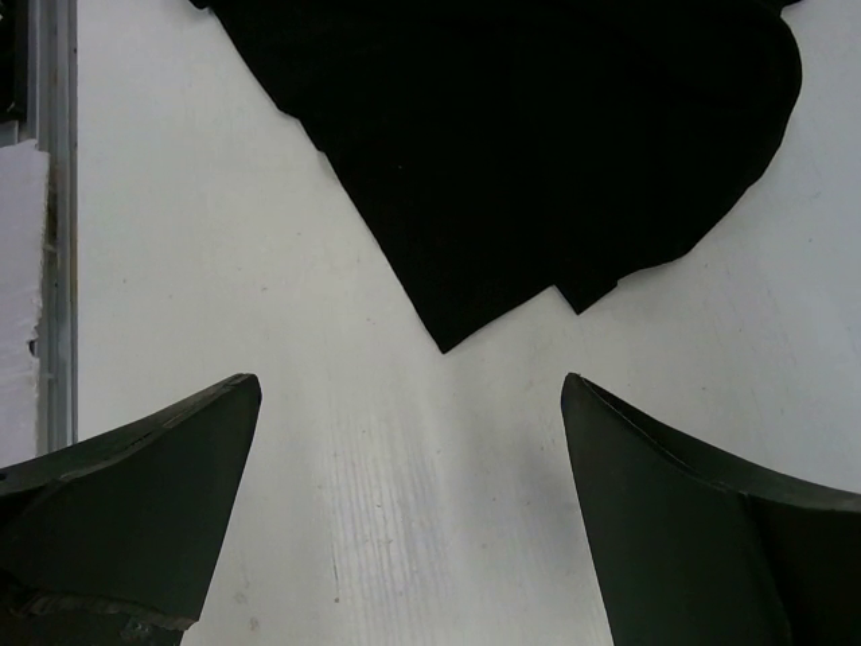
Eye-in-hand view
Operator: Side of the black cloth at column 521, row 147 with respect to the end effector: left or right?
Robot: The black cloth at column 521, row 147? right.
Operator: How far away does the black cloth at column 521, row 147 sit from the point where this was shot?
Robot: Estimated at 297 millimeters.
